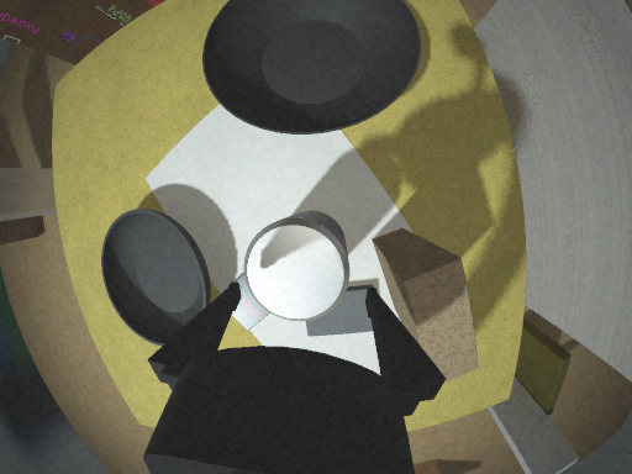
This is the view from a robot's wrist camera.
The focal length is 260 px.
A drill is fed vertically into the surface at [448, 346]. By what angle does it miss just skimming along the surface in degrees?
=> 90
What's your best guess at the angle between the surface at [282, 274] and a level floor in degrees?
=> 0
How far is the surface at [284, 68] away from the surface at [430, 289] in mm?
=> 262
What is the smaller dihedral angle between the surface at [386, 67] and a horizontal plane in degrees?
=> 45
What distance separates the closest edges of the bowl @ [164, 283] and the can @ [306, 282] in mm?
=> 73
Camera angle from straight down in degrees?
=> 10
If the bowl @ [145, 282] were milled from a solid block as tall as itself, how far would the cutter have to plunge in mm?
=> 40
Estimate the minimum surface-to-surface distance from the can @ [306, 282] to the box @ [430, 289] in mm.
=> 28
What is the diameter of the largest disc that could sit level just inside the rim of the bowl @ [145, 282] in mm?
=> 163
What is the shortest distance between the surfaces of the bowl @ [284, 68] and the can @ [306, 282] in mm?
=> 66
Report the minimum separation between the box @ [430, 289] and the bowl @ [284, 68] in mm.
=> 105
